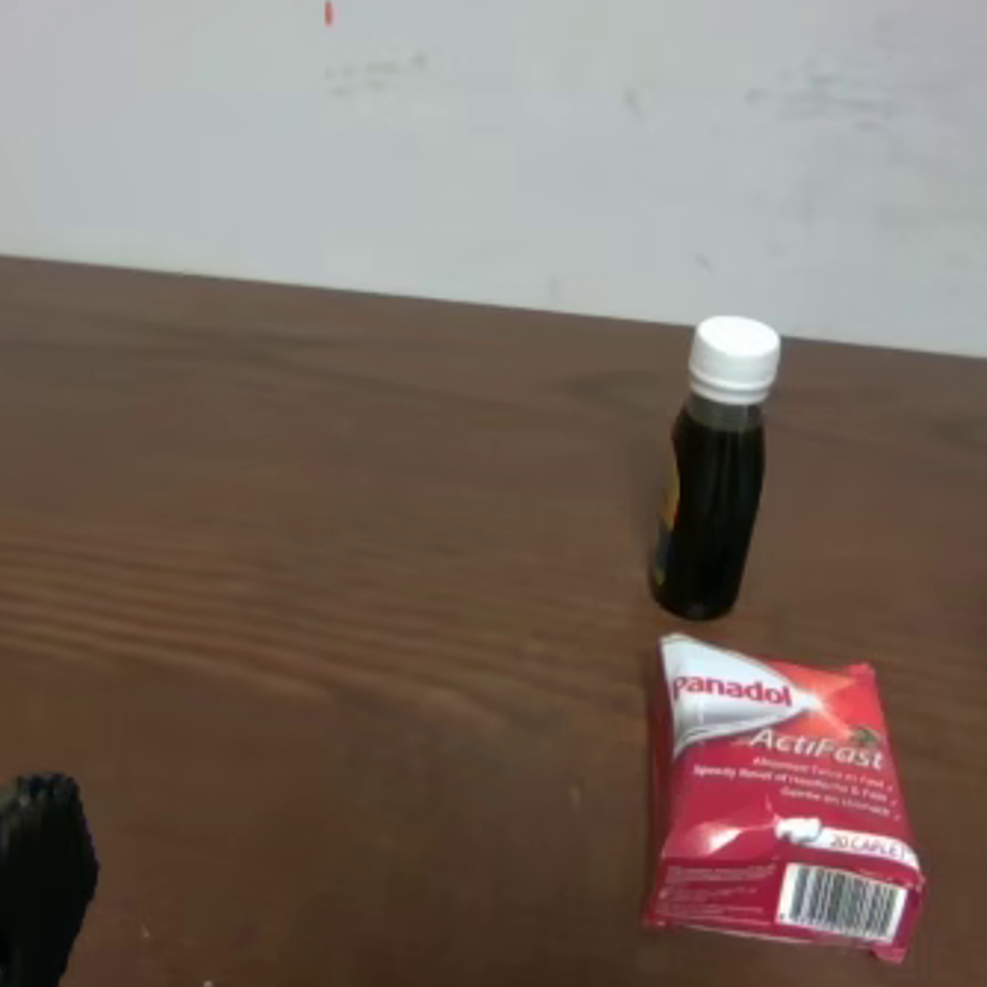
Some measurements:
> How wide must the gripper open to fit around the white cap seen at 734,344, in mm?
29 millimeters
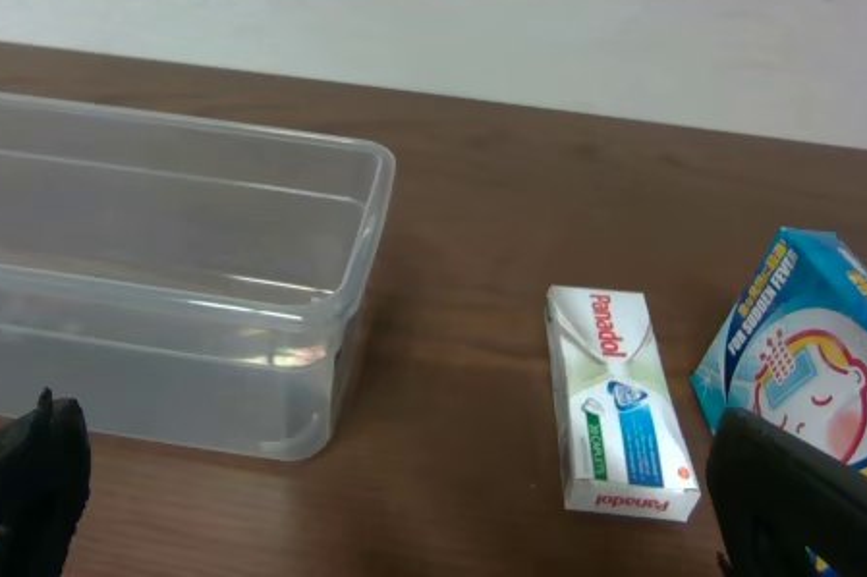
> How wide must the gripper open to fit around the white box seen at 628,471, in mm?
50 millimeters
